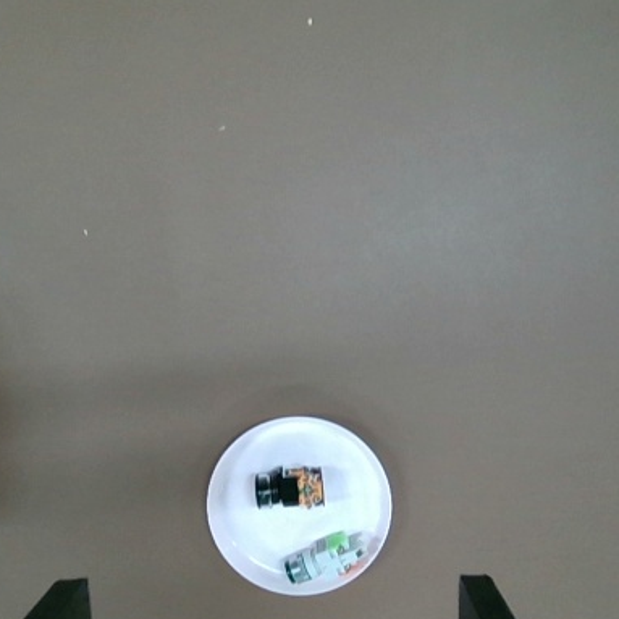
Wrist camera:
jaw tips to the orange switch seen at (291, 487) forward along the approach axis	17 in
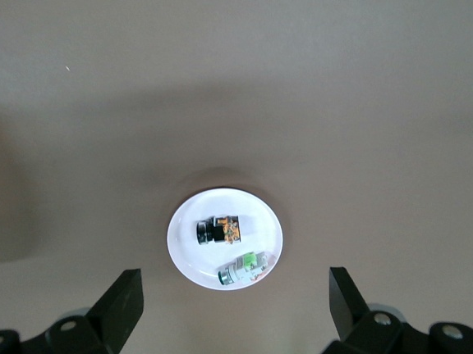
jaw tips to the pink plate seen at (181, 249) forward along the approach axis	14 in
